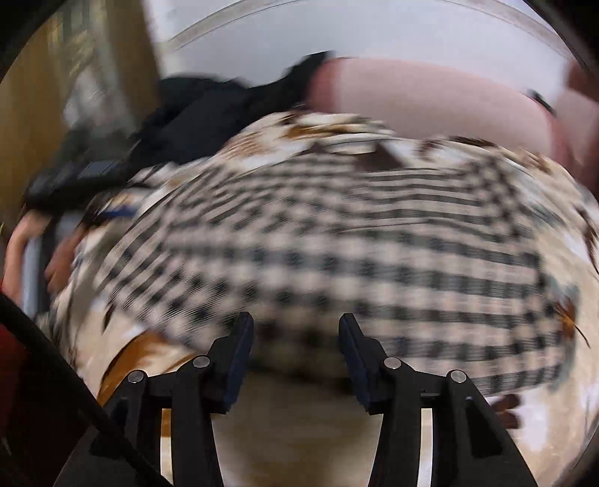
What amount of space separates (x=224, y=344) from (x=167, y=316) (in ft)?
0.45

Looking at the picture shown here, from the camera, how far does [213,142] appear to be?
49.0 cm

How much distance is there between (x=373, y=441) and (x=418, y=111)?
651 millimetres

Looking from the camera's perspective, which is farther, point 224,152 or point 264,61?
point 264,61

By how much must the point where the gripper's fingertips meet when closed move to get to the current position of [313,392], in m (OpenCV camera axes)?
(0.011, 0.059, 0.013)

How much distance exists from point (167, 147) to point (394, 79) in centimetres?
62.5

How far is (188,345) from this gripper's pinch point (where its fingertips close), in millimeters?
110

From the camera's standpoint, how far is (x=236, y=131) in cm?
52.0

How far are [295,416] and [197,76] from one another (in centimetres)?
80.5

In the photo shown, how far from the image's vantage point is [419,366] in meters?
0.13

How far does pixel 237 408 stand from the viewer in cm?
14.0

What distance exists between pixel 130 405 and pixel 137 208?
0.36 metres

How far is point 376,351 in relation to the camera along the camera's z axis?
9.3cm

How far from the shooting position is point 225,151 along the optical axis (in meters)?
0.48

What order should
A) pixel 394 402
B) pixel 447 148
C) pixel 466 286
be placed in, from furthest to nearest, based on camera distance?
pixel 447 148
pixel 466 286
pixel 394 402

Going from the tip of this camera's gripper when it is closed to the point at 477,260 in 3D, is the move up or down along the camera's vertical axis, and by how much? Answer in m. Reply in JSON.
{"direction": "up", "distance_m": 0.033}

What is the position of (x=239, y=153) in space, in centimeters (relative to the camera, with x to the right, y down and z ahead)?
(-12.1, -22.3, 45.6)

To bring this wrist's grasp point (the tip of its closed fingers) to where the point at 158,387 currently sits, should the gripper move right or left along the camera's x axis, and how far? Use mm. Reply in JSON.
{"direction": "left", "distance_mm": 49}

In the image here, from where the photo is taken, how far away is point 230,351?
83 millimetres

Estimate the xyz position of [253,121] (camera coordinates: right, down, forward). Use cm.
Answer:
(-11.5, -36.6, 54.6)

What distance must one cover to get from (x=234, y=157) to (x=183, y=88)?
0.34 meters

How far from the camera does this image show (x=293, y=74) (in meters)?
0.54

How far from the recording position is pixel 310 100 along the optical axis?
0.56 meters

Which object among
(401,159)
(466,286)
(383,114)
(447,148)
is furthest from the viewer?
(383,114)

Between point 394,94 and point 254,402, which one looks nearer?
point 254,402

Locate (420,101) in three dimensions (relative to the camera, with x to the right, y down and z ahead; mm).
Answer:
(320, -394, 427)
